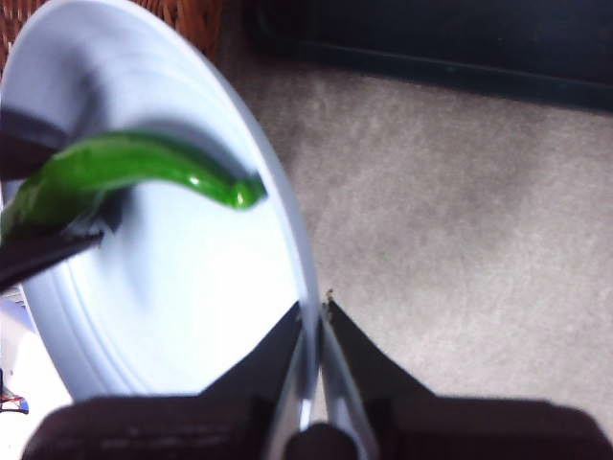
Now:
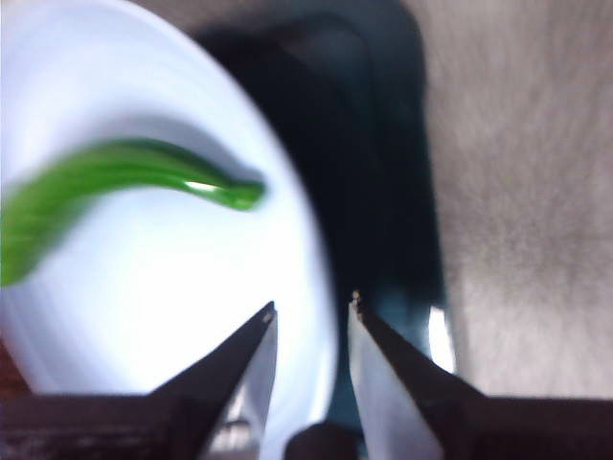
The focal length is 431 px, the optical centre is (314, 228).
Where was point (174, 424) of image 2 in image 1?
on the gripper
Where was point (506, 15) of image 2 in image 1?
out of view
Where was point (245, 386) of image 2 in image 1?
on the gripper
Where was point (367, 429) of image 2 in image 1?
on the gripper
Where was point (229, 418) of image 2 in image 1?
on the gripper
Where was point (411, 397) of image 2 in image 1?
on the gripper
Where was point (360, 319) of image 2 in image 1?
on the gripper
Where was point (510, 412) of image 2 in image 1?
on the gripper
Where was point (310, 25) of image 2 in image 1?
out of view
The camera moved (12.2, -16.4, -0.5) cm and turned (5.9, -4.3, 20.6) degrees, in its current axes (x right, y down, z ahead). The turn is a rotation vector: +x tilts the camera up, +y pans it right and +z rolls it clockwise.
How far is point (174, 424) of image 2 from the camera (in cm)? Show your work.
Match in image 1: it moves with the camera, so can't triangulate
Depth by eye ≈ 5.4 cm
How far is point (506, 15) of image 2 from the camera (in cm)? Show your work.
Match in image 1: out of view, so can't triangulate
Depth by eye ≈ 11.3 cm
